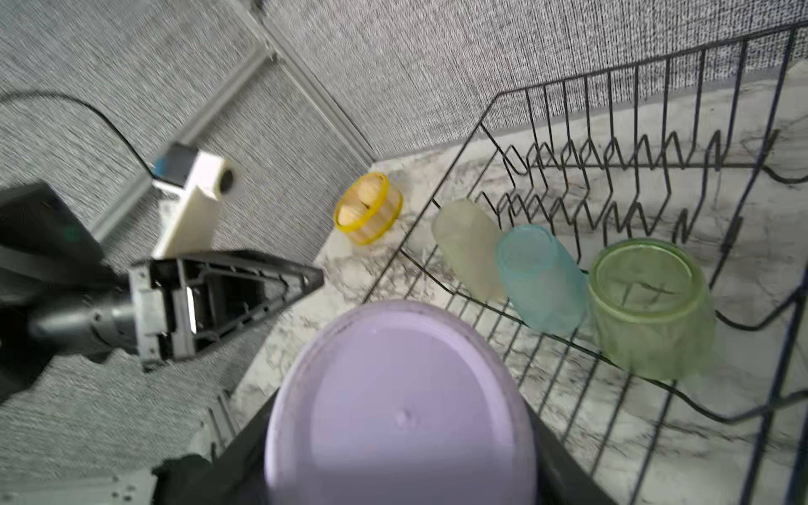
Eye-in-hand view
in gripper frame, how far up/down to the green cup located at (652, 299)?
down 1.2 inches
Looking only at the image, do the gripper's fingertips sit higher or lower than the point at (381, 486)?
higher
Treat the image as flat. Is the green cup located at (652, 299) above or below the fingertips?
above
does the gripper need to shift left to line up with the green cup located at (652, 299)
no
